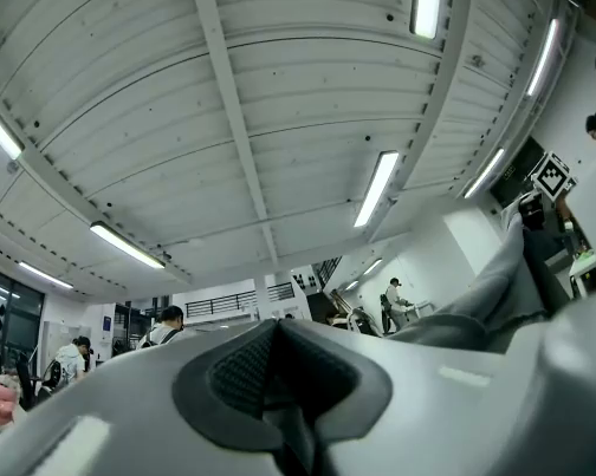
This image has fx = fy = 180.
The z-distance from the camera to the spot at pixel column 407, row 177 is 2.22 m.
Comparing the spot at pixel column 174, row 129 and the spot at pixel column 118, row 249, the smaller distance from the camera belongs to the spot at pixel column 174, row 129.
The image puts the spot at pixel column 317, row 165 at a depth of 1.91 m.
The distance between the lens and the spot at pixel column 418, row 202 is 3.31 m.
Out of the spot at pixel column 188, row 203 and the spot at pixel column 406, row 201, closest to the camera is the spot at pixel column 188, row 203.
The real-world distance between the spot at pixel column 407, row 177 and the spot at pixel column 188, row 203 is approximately 2.84 m.
